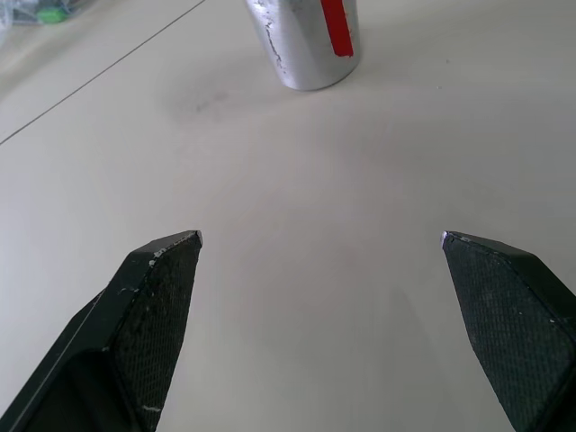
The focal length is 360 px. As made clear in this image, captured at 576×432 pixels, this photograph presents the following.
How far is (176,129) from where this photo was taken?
0.632ft

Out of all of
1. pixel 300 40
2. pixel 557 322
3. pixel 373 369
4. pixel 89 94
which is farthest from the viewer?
pixel 89 94

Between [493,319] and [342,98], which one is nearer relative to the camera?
[493,319]

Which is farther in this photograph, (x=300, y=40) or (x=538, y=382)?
(x=300, y=40)

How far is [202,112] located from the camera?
0.636 feet

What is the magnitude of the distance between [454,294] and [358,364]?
0.04 meters

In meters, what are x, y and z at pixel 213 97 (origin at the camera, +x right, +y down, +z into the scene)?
(-0.041, -0.066, 0.197)

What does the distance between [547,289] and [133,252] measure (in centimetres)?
8.3

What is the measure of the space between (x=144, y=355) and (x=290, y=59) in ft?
0.50

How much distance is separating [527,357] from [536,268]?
1.7cm

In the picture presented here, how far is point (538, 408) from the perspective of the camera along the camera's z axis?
0.06 m

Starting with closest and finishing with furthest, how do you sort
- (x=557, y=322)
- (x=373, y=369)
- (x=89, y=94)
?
(x=557, y=322) → (x=373, y=369) → (x=89, y=94)

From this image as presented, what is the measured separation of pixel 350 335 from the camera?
0.11m

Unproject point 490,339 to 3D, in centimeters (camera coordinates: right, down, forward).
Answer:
(4.4, 2.7, 7.7)

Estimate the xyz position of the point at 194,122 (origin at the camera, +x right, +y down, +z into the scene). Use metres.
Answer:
(-0.050, -0.051, 0.192)

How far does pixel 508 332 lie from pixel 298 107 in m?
0.14

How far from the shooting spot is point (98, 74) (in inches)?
9.41

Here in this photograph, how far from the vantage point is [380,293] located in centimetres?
11.5

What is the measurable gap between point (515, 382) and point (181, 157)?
16.2 cm

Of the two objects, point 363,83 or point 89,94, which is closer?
point 363,83

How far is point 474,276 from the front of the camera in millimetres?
84

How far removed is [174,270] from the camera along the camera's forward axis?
80mm

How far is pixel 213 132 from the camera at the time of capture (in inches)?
7.29
